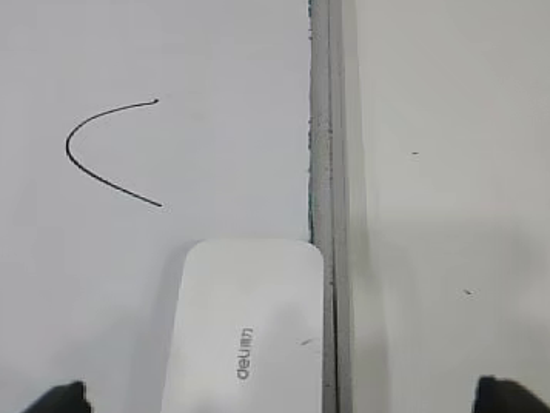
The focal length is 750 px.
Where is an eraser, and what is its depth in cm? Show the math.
Location: (241, 387)
Edges: (164, 388), (321, 393)
Apparent size = sqrt((321 - 164)**2 + (393 - 388)**2) = 157 px
Real size ~ 6.1 cm
Distance from the camera = focal length * real size / apparent size = 750 * 6.1 / 157 = 29.1 cm
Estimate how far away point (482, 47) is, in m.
0.468
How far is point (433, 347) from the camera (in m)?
0.351
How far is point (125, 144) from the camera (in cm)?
41.1
